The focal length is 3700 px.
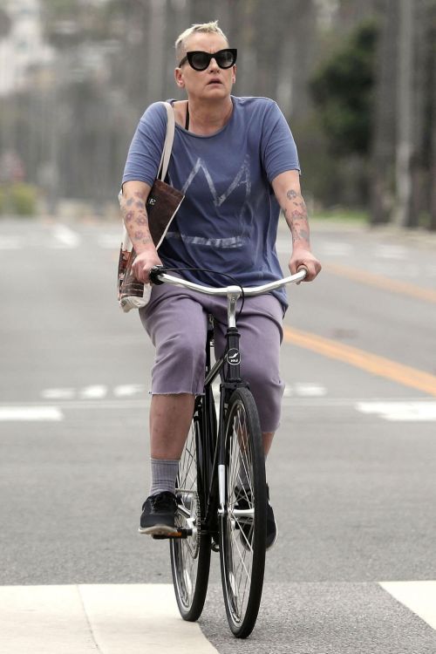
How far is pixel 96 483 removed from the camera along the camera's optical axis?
1902 centimetres

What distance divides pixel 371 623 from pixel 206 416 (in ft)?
2.94

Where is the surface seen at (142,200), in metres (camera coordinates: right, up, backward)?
(-0.25, 0.42, -12.23)

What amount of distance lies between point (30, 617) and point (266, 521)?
1.41m

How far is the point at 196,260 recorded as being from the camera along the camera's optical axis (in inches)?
487

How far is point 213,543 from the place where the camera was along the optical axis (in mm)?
12461

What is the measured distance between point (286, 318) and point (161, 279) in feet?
100

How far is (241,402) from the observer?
11.6 m

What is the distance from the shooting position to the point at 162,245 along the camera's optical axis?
12.5 meters

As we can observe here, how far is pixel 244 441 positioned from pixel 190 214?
106 cm

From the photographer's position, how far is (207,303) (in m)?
12.2

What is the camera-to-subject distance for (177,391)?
12016 mm

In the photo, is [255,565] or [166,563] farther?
[166,563]

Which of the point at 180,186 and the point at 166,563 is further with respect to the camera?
the point at 166,563

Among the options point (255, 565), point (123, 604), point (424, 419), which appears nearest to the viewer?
point (255, 565)

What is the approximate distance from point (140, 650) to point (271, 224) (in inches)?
73.8

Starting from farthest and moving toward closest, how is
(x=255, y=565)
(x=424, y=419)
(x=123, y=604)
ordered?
(x=424, y=419), (x=123, y=604), (x=255, y=565)

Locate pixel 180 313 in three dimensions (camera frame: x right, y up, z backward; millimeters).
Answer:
(-124, 44, -12055)

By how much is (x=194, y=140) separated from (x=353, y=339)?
2477 cm

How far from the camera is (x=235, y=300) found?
11883 mm

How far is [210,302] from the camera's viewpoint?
12.2 metres

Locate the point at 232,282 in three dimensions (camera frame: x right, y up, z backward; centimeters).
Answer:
(5, 15, -1248)
